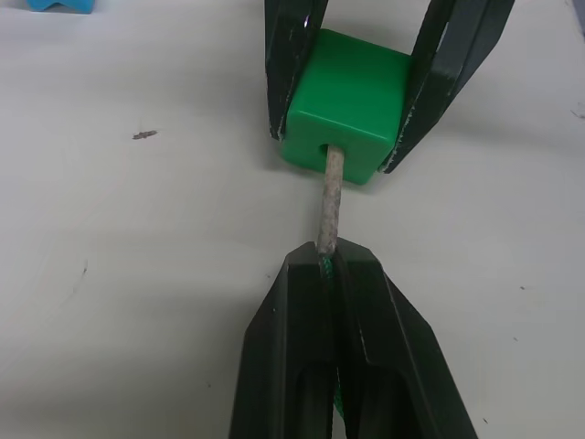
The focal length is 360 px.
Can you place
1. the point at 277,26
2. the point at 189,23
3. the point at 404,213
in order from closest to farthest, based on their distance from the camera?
1. the point at 277,26
2. the point at 404,213
3. the point at 189,23

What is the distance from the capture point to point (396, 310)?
0.066 metres

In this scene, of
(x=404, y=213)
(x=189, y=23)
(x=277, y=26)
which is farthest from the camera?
(x=189, y=23)

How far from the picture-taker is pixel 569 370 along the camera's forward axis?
9.5cm

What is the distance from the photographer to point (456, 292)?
0.101 m

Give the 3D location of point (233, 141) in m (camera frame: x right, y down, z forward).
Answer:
(-0.019, -0.025, 0.118)

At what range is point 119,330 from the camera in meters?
0.090

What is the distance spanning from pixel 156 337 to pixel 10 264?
0.149 ft

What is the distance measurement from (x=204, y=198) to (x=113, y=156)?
3.2 cm

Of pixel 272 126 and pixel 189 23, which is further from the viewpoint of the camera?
pixel 189 23

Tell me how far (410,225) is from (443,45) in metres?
0.050

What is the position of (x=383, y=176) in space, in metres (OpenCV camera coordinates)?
(0.029, -0.013, 0.115)

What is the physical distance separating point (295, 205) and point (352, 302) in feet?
0.155

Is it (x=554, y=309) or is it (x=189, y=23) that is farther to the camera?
(x=189, y=23)

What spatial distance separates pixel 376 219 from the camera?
108 mm

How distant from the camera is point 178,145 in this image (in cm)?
11.5

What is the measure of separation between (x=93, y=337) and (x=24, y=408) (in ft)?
0.065

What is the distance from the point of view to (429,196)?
0.114 m

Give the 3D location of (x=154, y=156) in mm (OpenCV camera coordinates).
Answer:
(-44, -19, 113)

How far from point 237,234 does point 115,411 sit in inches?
2.05

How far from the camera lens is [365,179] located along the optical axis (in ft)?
0.346

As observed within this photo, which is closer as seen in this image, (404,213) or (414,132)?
(414,132)

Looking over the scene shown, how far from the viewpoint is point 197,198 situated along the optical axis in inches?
4.24
